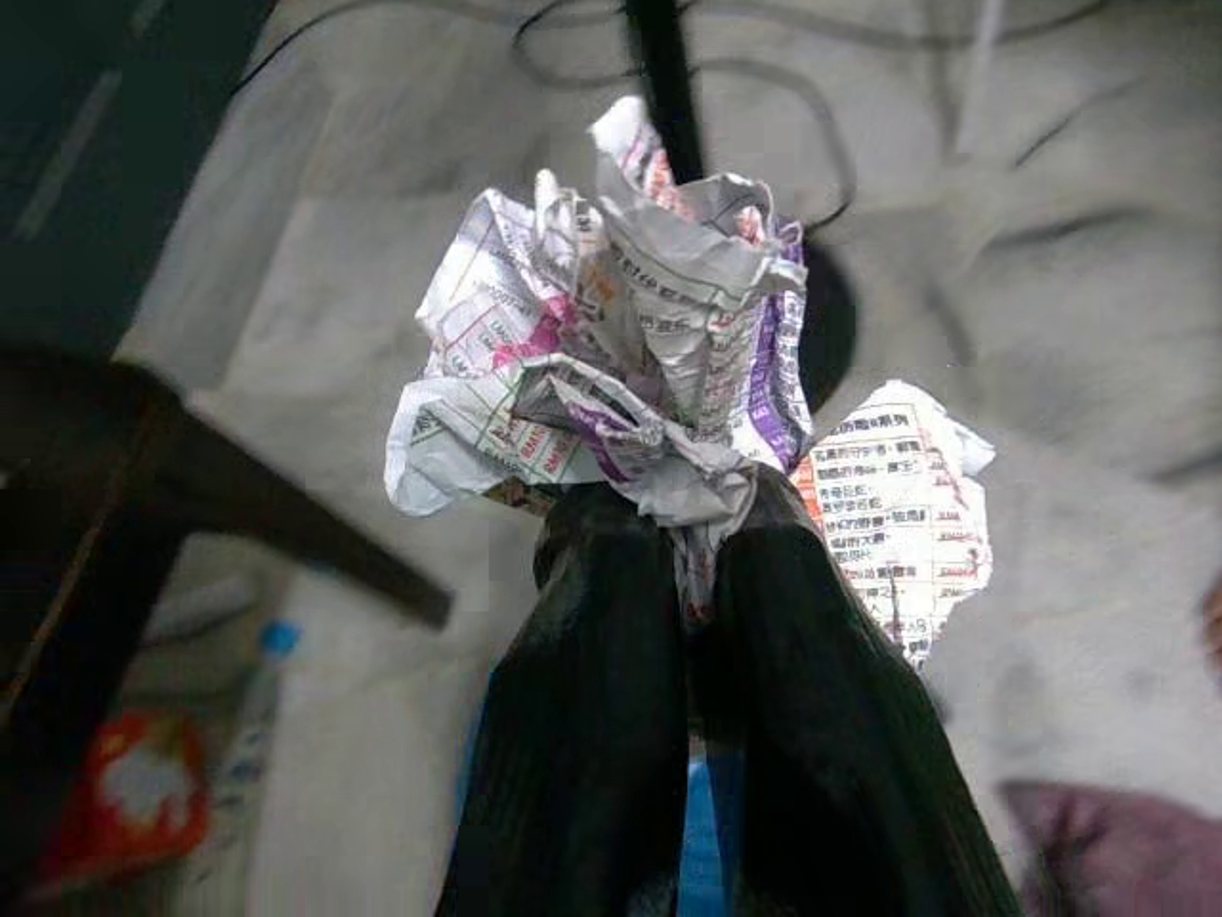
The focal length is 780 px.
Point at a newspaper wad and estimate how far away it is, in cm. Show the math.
Location: (892, 497)
Edge pixels: (836, 426), (980, 587)
Size in pixels = sqrt((980 - 836)**2 + (587 - 426)**2) = 216 px
True size ~ 2.8 cm
Depth = focal length * true size / size in pixels = 780 * 2.8 / 216 = 10.1 cm
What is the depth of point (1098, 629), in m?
0.640
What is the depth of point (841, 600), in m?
0.067
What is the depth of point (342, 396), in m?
0.847
